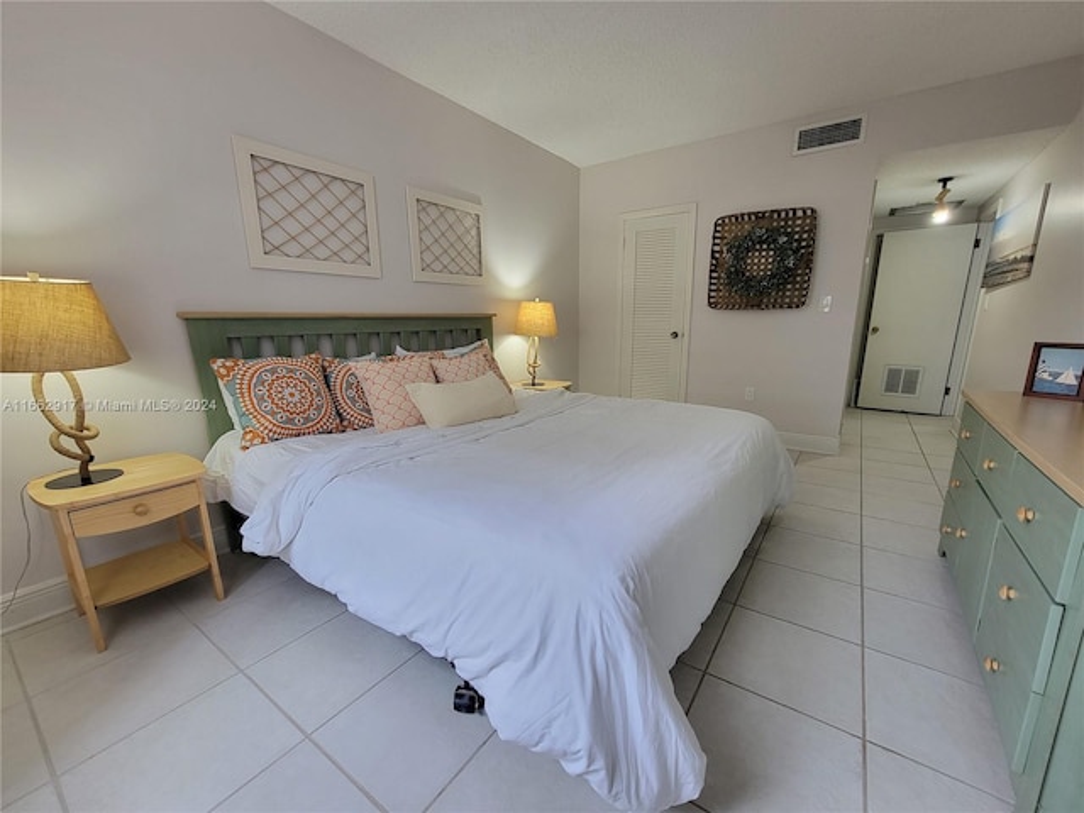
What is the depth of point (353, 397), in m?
2.20
